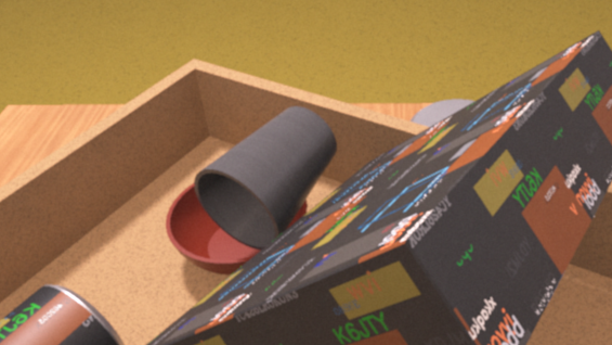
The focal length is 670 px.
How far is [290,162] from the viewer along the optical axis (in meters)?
0.444

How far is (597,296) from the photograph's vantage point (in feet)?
1.452

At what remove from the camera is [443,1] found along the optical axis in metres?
2.269

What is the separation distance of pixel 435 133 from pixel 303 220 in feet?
0.320

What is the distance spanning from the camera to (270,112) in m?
0.560

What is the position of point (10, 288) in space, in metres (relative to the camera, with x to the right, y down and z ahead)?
(-0.211, 0.082, 0.495)

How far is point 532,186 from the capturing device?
0.859 ft

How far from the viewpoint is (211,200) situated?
0.473 m

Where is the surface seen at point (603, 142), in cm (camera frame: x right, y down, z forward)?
(14.4, -1.4, 32.0)

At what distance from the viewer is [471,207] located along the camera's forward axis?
23.1 centimetres

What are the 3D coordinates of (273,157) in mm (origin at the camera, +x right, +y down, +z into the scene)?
(-21, -10, 440)

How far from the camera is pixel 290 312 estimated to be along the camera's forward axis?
24.9 centimetres

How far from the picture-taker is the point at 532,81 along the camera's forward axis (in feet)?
1.148
